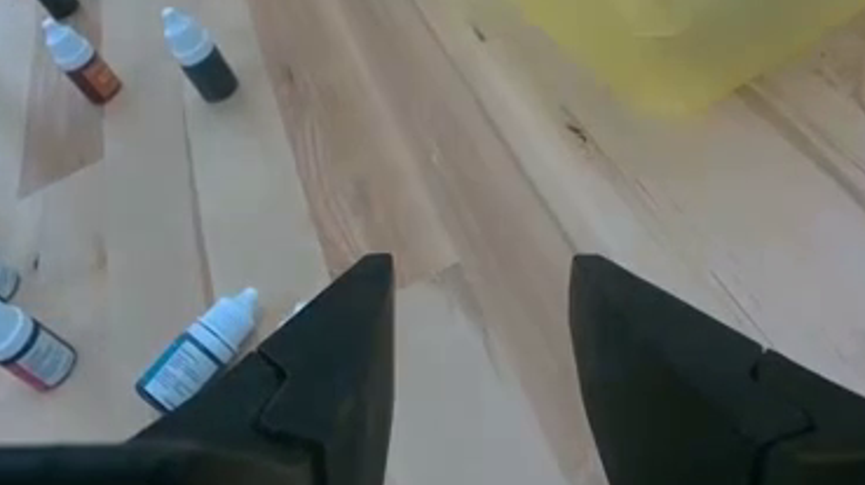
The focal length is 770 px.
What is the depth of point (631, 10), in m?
0.226
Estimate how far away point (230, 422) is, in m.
0.062
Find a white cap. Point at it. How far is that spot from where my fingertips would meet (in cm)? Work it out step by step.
Where the fingertips would meet: pixel (486, 281), depth ≈ 10.9 cm
White cap: pixel (186, 33), depth ≈ 33.7 cm
Ahead = object depth − fingertip depth = 33.7 − 10.9 = 22.8 cm
Right of the fingertips ≈ -11.0 cm
Down from the fingertips ≈ -7.1 cm
Straight-line distance = √(ahead² + right² + down²) = √(22.8² + (-11.0)² + (-7.1)²) = 26.3 cm
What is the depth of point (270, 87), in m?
0.355
